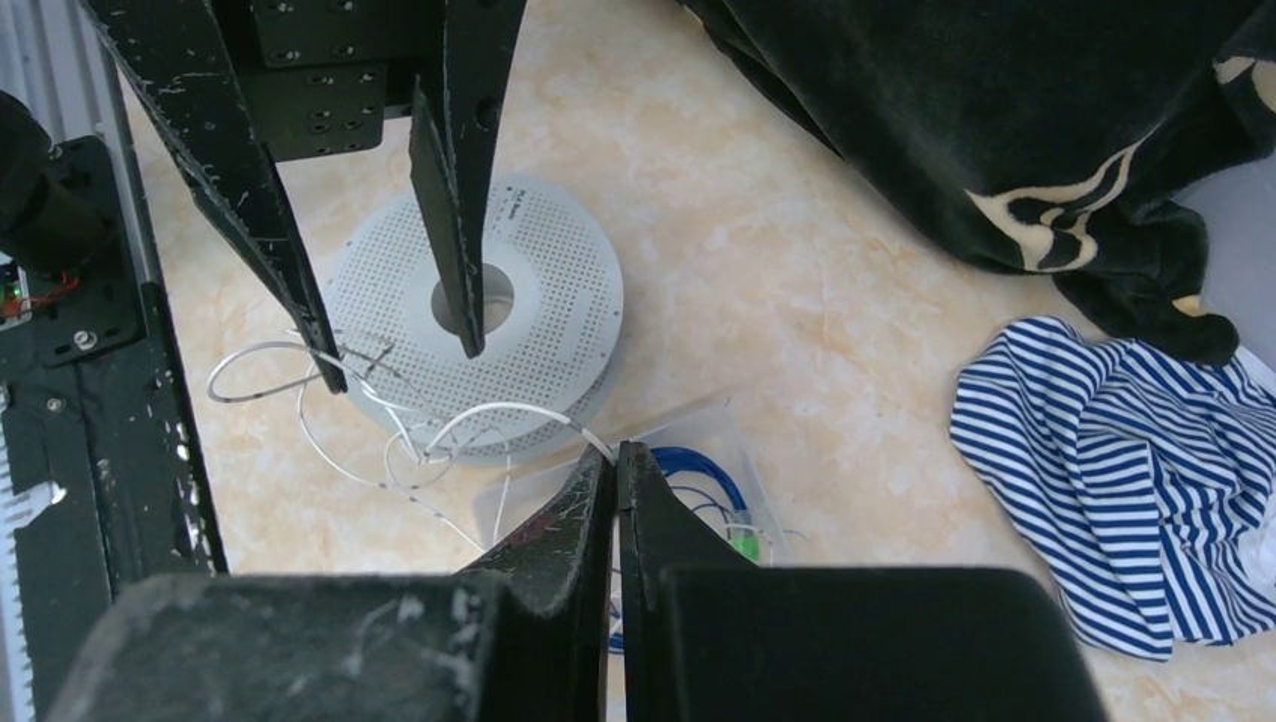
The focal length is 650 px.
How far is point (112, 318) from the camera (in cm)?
48.1
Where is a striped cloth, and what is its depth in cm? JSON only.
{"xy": [1114, 439], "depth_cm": 42.6}
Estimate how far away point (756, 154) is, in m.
0.547
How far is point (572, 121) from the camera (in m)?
0.558
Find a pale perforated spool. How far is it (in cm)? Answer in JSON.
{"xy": [546, 364], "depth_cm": 41.4}
